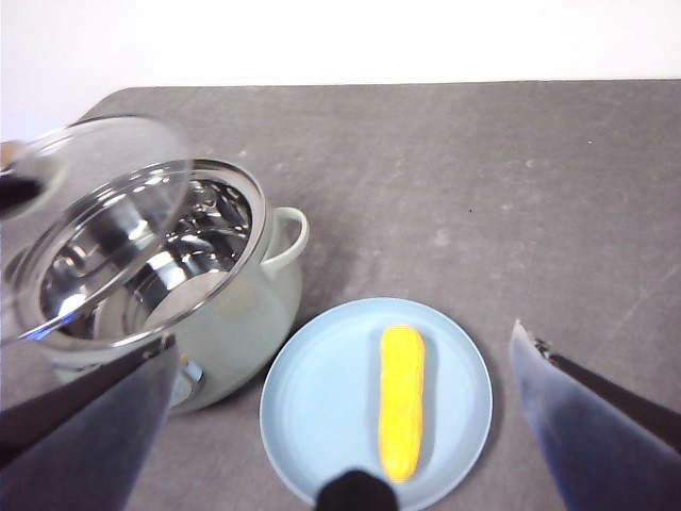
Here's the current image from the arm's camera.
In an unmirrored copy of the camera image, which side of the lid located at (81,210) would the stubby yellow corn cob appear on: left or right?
right
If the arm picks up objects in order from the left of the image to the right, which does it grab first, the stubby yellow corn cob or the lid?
the lid
